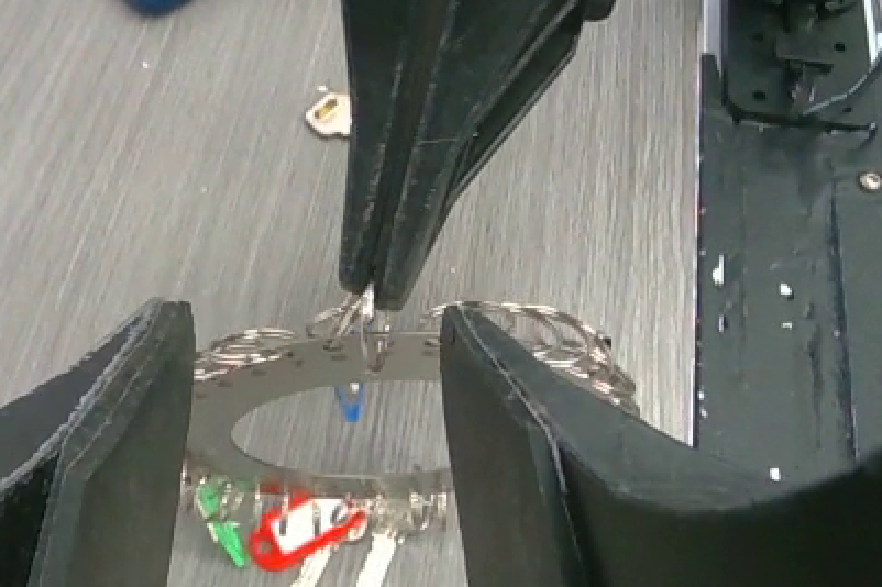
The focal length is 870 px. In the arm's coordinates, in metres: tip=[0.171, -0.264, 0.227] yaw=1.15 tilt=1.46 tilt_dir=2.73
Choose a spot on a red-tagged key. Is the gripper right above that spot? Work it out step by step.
Red-tagged key: at (315, 524)
Going straight down, the gripper lands at: (366, 570)
Gap right in the picture ≈ -0.019 m
Gap up in the picture ≈ 0.017 m
Picture right, in the arm's axes = (cos(yaw), sin(yaw)) = (cos(1.15), sin(1.15)) = (0.408, 0.913)
Picture up, in the arm's axes = (-sin(yaw), cos(yaw)) = (-0.913, 0.408)
Move = gap right × picture right + gap up × picture up = -0.019 × (0.408, 0.913) + 0.017 × (-0.913, 0.408) = (-0.023, -0.010) m
Goal = tip + move = (0.171, -0.264) + (-0.023, -0.010) = (0.148, -0.274) m
Length of the move = √((-0.023)² + (-0.010)²) = 0.025 m
Lined up (within 0.02 m)? 0.025 ≥ 0.02, so no
